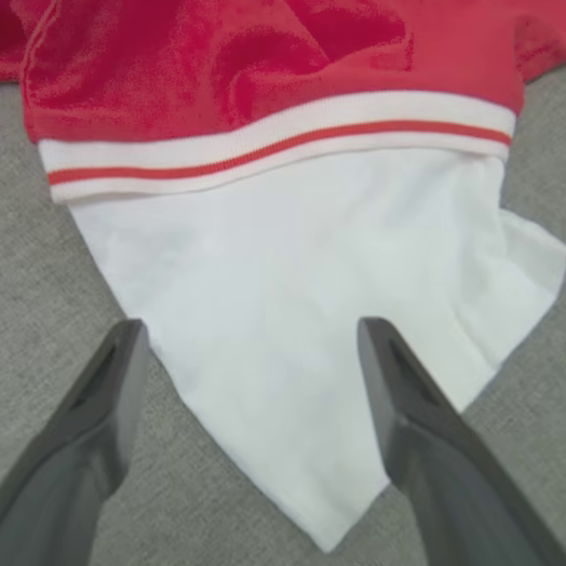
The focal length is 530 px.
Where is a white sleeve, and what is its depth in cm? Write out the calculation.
Position in the image: (266, 251)
Endpoints: (179, 393), (477, 155)
Apparent span = √((477 - 179)² + (393 - 155)²) = 381 px
True span ≈ 11.9 cm
Depth = focal length · true span / apparent span = 530 · 11.9 / 381 = 16.6 cm
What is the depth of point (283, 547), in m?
0.145
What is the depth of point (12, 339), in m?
0.159
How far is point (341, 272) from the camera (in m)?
0.160
